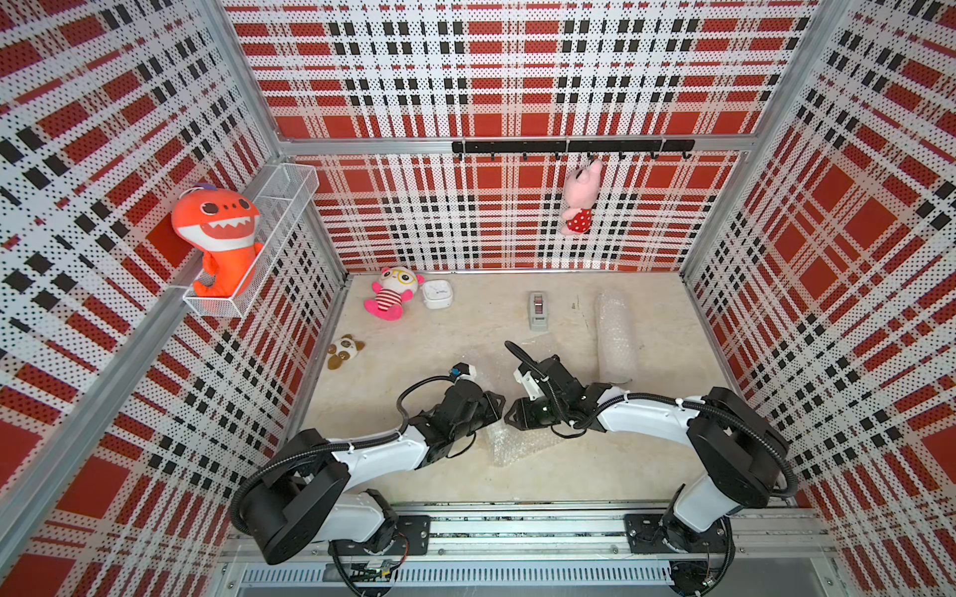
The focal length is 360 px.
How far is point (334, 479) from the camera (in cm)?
43.4
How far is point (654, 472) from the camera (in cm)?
83.4
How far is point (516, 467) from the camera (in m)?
0.842
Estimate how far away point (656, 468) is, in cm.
83.9
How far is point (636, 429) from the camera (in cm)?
57.5
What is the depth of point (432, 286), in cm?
115.7
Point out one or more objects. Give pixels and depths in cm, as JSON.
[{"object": "right bubble wrap sheet", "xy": [617, 352], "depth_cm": 93.6}, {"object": "brown white plush dog", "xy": [345, 348], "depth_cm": 101.1}, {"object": "white alarm clock", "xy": [438, 292], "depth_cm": 114.1}, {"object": "pink striped plush doll", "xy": [396, 285], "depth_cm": 111.8}]
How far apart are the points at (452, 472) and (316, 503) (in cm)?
45.3
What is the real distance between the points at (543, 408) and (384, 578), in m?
0.455
